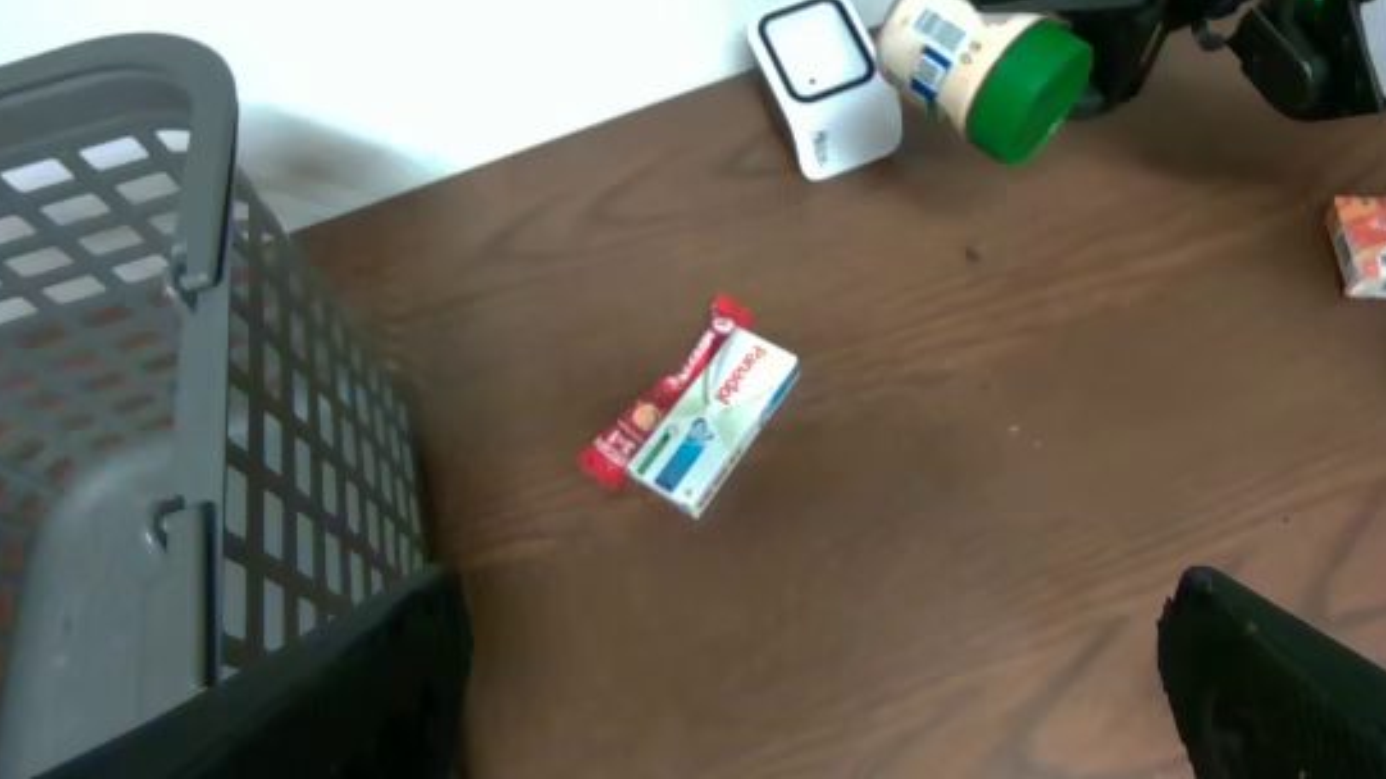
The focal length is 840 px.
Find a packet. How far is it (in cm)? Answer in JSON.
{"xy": [605, 457], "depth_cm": 54.1}
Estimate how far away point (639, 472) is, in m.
0.519
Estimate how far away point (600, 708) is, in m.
0.468
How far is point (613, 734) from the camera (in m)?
0.460
